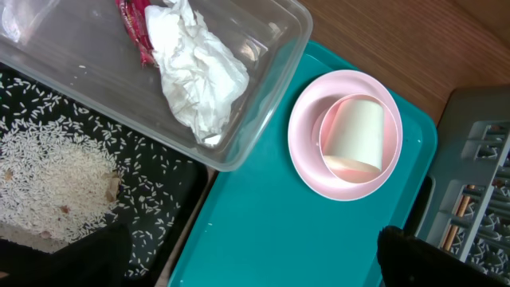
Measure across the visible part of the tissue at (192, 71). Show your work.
Physical span ≈ 14.3 cm
Edges: (145, 14), (229, 115)
Span in the image = √((229 − 145)² + (115 − 14)²) = 131 px
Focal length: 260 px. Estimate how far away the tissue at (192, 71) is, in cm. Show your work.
Distance = focal length × physical span ÷ span in the image = 260 × 14.3 ÷ 131 = 28.4 cm
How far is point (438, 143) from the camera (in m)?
0.422
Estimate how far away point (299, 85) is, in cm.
37.0
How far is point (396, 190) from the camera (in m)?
0.419
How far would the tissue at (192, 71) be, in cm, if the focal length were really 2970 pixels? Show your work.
Distance = focal length × physical span ÷ span in the image = 2970 × 14.3 ÷ 131 = 324.2 cm
